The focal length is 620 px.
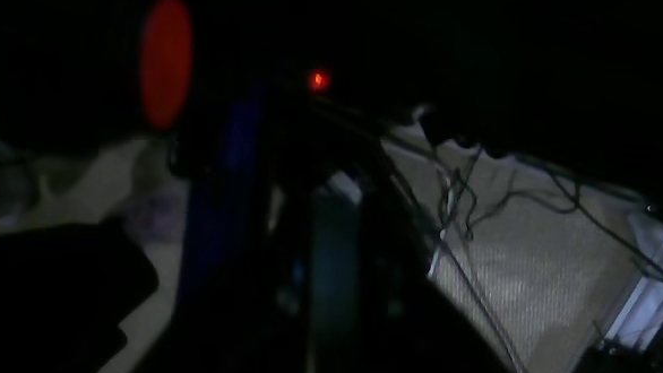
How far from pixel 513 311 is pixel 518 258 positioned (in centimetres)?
8.7

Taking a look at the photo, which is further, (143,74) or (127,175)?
(127,175)

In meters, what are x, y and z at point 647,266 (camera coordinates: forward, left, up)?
(0.868, -0.449, -0.114)

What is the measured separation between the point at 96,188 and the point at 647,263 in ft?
2.790

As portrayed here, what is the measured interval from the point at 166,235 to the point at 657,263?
736 millimetres

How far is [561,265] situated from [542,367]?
0.572 feet

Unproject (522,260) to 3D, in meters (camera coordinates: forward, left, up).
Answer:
(0.913, -0.284, -0.112)

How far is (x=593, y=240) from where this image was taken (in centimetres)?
88.6

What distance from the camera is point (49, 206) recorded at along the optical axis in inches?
40.87

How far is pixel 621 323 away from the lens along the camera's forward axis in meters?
0.881

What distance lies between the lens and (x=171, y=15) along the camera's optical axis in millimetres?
111

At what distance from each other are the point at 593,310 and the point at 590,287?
0.037 meters

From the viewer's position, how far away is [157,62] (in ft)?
0.355

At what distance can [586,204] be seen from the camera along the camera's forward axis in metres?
0.875

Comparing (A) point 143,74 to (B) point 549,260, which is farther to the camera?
(B) point 549,260

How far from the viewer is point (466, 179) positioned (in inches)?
35.39

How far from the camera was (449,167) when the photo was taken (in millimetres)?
903

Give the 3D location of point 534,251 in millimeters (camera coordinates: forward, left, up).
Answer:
(906, -299, -97)

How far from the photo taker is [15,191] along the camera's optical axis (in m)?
0.983

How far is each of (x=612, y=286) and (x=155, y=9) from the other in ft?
3.020
